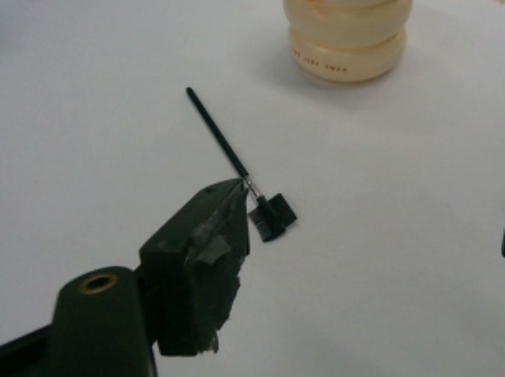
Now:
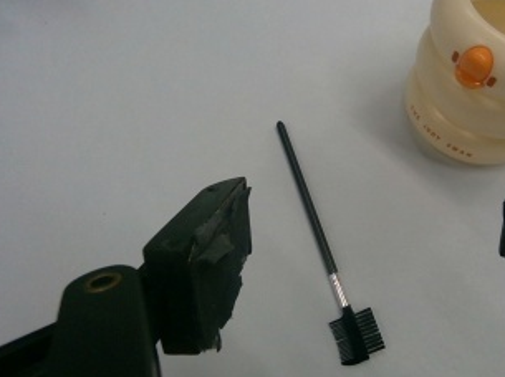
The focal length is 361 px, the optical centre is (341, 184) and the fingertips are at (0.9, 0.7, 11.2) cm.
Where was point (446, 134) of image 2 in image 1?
[323, 58]
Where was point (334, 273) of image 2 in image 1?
[246, 176]
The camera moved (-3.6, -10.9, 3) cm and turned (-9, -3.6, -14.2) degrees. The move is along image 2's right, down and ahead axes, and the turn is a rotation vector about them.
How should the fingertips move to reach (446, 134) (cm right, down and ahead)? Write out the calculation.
Match in image 1: (323, 58)
Lens distortion: small
With the camera's turn undone = (323, 58) rotated by (9, 3.6, 14.2) degrees = (386, -7)
Disparity in y = -7 - 134 = -141 px
Pixels from centre = -7 - 184 = -191 px
Depth = (focal length * move down - pixels from centre * move ahead) / disparity = (361 * (-10.9) - (-191) * 3) / (-141) = (-3934.9 - (-573)) / (-141) = -3361.9 / (-141) = 23.8 cm
Right of the camera = (x - centre x) * depth / focal length = (446 - 341) * 23.8 / 361 = 6.9 cm
Down from the camera = (y - centre y) * depth / focal length = (134 - 184) * 23.8 / 361 = -3.3 cm
Offset = (right, down, depth) - fingertips = (6.9, -3.3, 23.8) - (0.9, 0.7, 11.2) = (6.0, -4.0, 12.6) cm
Between the fingers? no
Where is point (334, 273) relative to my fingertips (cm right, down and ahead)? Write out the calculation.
Match in image 1: (246, 176)
Lens distortion: small
With the camera's turn undone = (246, 176) rotated by (9, 3.6, 14.2) degrees = (280, 99)
Disparity in y = 99 - 273 = -174 px
Pixels from centre = 99 - 184 = -85 px
Depth = (focal length * move down - pixels from centre * move ahead) / disparity = (361 * (-10.9) - (-85) * 3) / (-174) = (-3934.9 - (-255)) / (-174) = -3679.9 / (-174) = 21.1 cm
Right of the camera = (x - centre x) * depth / focal length = (334 - 341) * 21.1 / 361 = -0.4 cm
Down from the camera = (y - centre y) * depth / focal length = (273 - 184) * 21.1 / 361 = 5.2 cm
Offset = (right, down, depth) - fingertips = (-0.4, 5.2, 21.1) - (0.9, 0.7, 11.2) = (-1.3, 4.5, 9.9) cm
Between the fingers? no
